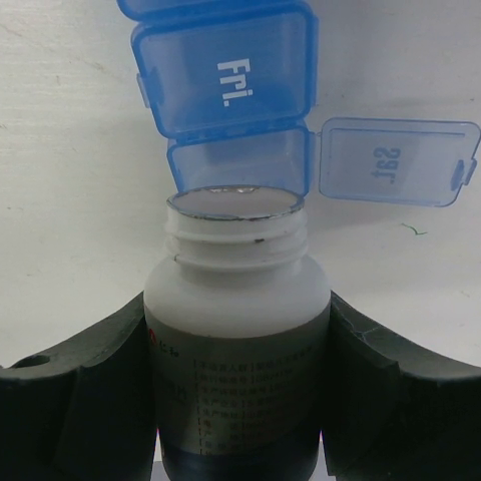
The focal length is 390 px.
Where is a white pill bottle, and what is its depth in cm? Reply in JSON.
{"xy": [236, 300], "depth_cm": 8.6}
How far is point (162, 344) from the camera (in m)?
0.093
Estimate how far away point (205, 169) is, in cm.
10.8
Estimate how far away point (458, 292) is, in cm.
22.3
